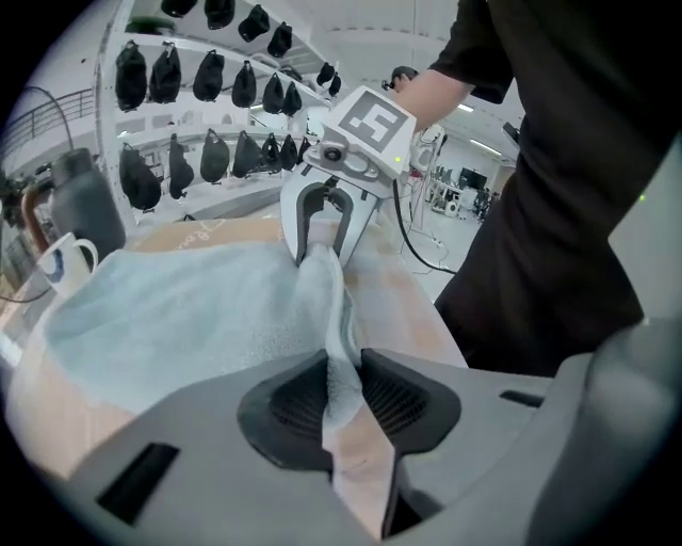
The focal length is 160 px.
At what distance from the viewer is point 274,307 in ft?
0.44

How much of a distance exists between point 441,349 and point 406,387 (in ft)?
0.31

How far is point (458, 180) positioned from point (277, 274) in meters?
5.58

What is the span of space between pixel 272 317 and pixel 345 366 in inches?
2.90

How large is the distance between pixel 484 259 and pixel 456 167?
5430 mm

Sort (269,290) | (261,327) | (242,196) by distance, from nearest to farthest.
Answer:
(261,327)
(269,290)
(242,196)

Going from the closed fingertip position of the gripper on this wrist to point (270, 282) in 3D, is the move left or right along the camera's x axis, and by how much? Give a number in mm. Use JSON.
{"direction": "left", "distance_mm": 81}

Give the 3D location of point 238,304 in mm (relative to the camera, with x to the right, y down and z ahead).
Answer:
(-98, 32, 134)

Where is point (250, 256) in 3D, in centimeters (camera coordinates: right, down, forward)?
(-11.0, -1.7, 17.7)

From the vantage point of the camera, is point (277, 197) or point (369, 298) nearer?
point (369, 298)

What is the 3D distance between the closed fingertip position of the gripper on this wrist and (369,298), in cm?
7.0

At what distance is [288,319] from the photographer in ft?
0.43

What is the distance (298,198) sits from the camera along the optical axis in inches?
6.41

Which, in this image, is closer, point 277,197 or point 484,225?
point 484,225

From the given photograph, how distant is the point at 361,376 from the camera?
101mm

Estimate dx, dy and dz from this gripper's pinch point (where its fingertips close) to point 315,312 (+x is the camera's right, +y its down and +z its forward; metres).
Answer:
(-0.031, -0.017, 0.025)

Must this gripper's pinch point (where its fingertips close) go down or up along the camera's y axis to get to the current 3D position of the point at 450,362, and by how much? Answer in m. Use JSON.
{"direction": "down", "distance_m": 0.040}

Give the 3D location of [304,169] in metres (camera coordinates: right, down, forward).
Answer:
(-0.043, -0.113, 0.159)

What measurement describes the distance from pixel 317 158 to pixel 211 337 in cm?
20.5

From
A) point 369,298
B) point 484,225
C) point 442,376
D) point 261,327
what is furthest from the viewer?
point 484,225

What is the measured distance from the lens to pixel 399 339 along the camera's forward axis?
138 millimetres

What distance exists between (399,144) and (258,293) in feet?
0.67

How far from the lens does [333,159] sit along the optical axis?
14.8cm

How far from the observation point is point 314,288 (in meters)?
0.15

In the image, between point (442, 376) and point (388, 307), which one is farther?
point (388, 307)

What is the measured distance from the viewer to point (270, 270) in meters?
0.16

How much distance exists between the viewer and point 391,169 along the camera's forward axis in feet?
0.47
